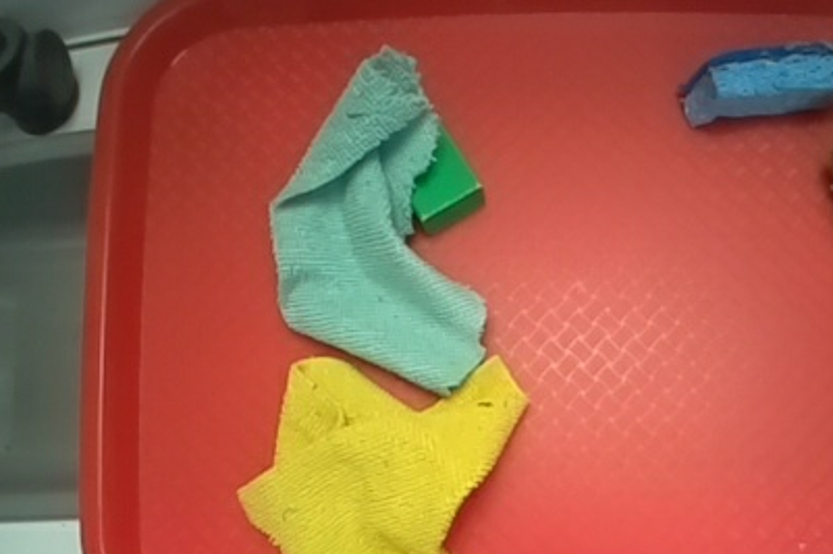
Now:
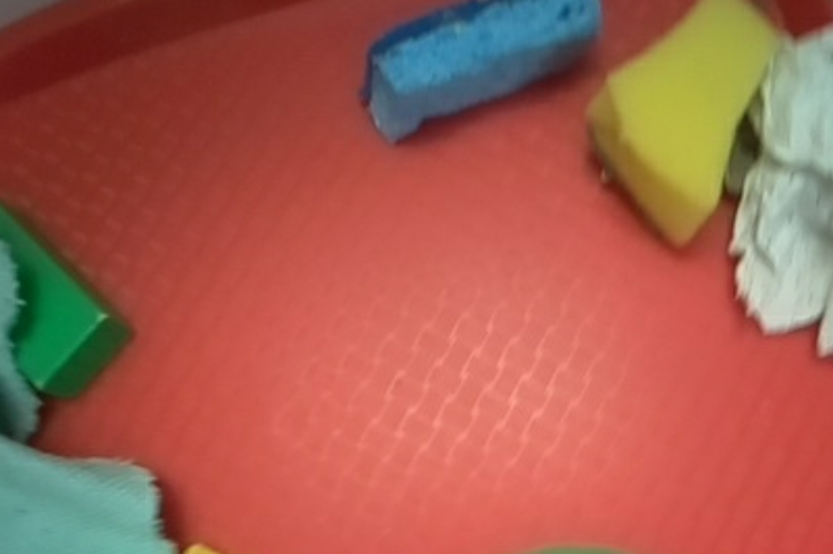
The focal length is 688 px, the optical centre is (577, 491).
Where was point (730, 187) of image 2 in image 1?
out of view
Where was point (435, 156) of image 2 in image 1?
[719, 143]
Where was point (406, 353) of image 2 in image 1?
[667, 269]
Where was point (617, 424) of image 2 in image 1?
[797, 357]
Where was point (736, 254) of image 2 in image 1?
out of view
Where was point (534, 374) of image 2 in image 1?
[750, 307]
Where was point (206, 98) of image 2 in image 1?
[573, 59]
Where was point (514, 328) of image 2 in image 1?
[744, 273]
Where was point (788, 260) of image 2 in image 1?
out of view
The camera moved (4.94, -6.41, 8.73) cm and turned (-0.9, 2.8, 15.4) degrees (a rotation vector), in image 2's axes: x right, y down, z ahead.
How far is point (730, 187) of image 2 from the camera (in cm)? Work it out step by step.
In image 1: out of view, so can't triangulate
Estimated depth ≈ 21.1 cm
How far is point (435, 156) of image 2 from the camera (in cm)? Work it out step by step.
In image 1: (719, 143)
Lens distortion: small
Corrected for the turn = (719, 143) rotated by (0.9, -2.8, -15.4) degrees = (587, 110)
Shift in x = 587 − 435 = 152 px
Pixels from centre = 587 − 577 = 10 px
Depth = (focal length × move right − pixels from centre × move ahead) ÷ shift = (688 × 4.94 − 10 × 8.73) ÷ 152 = (3398.72 − 87.3) ÷ 152 = 3311.42 ÷ 152 = 21.8 cm
